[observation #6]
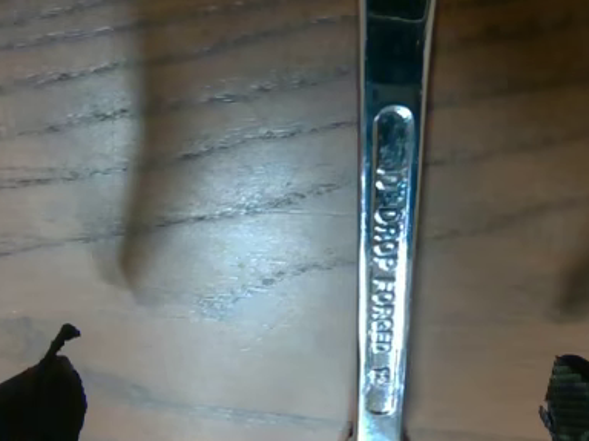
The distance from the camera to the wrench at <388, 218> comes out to 8.7cm.
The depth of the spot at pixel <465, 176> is 8.6cm.
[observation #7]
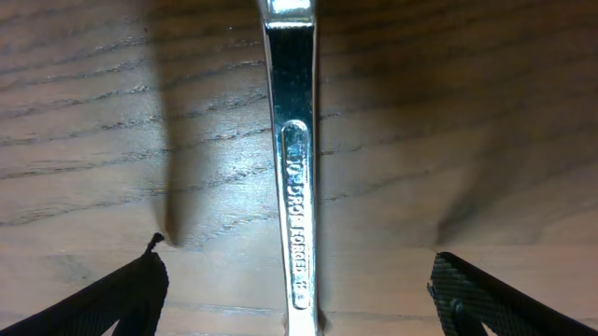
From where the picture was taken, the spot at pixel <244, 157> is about 8.2cm away.
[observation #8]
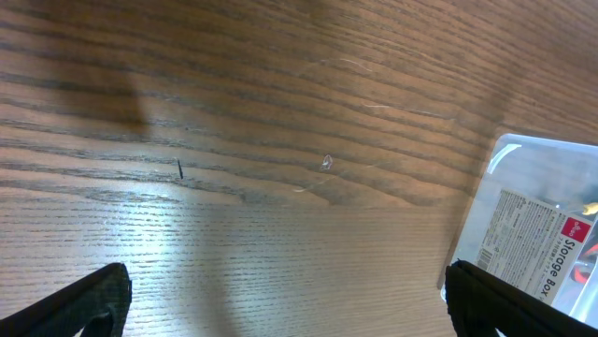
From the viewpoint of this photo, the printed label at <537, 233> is 20.8cm away.
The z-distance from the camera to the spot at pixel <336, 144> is 19.8cm.
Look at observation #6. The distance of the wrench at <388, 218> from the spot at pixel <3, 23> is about 6.9cm.
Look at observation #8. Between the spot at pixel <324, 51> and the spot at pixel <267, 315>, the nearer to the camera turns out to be the spot at pixel <324, 51>.
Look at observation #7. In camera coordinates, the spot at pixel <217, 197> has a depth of 9.0cm.
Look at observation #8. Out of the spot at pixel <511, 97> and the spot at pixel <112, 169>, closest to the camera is the spot at pixel <112, 169>.
